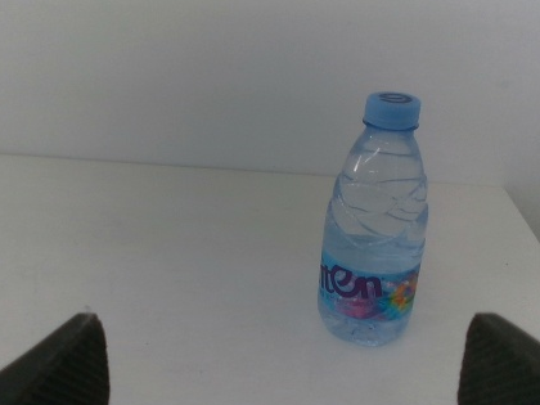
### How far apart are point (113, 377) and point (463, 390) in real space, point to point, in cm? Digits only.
27.7

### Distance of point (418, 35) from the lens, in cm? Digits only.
57.8

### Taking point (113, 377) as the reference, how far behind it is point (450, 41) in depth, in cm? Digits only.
22.6

